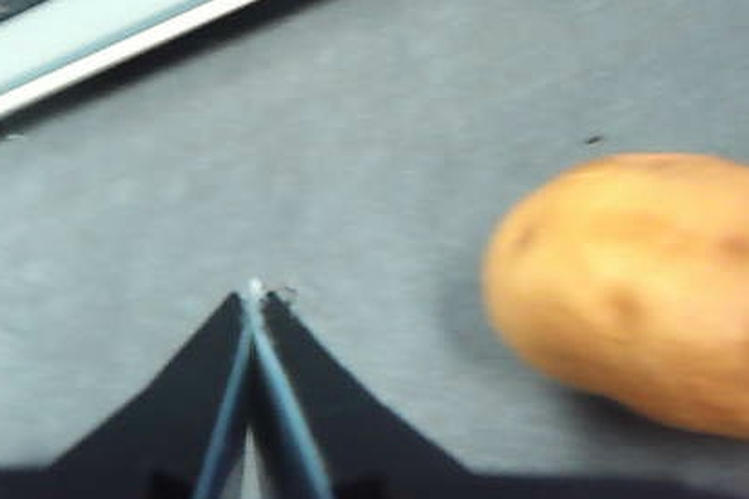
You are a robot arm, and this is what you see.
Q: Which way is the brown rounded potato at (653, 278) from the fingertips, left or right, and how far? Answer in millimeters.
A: right: 85 millimeters
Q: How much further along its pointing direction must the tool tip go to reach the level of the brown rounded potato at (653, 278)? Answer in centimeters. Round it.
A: around 4 centimeters
